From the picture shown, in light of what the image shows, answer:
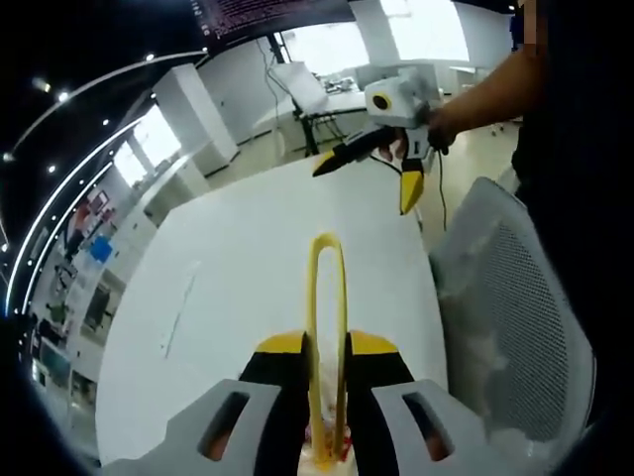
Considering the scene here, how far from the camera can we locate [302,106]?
66.9cm

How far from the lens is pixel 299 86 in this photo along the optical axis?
677 mm

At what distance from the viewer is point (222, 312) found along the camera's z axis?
392 millimetres

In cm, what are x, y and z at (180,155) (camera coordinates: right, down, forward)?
(-320.0, -193.9, 358.2)

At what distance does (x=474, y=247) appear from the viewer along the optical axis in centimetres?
23.1

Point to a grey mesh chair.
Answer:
[515, 317]

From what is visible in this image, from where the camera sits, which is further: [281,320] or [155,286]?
[155,286]

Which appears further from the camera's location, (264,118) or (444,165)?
(264,118)

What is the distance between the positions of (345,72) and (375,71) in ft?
1.945

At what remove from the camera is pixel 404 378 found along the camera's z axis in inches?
2.48

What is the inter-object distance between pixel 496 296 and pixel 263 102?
16.073 feet

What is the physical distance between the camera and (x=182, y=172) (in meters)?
2.370

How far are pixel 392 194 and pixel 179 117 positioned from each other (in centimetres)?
450.2

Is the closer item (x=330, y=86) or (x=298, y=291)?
(x=298, y=291)

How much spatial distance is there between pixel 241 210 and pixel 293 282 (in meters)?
0.381

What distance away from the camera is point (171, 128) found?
9.867 ft

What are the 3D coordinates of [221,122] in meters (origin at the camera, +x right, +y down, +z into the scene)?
(-2.150, -2.504, 3.488)

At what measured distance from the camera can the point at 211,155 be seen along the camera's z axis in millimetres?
3483
